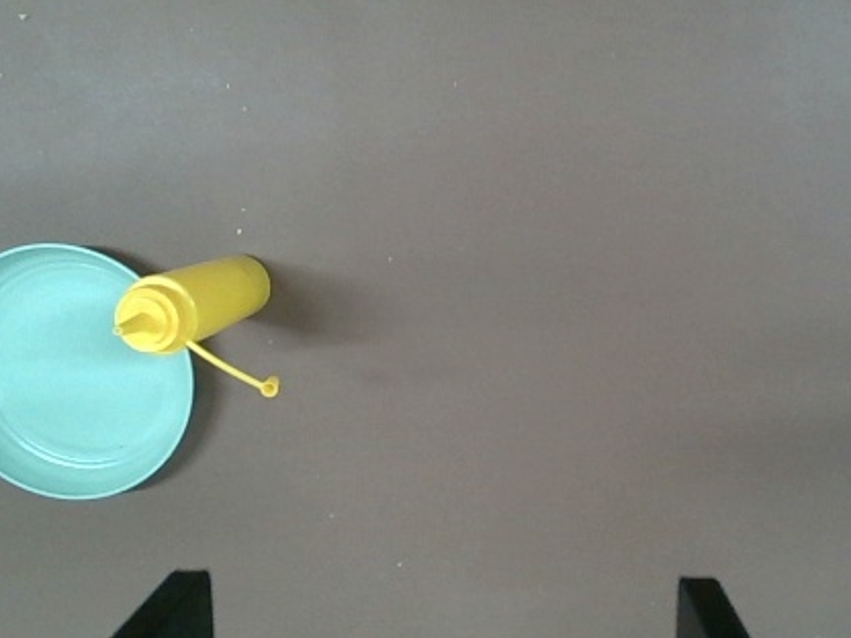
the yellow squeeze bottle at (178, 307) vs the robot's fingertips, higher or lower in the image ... higher
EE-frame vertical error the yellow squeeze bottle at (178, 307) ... 2 centimetres up
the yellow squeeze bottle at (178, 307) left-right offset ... 18 centimetres left
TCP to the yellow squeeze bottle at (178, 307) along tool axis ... 31 centimetres
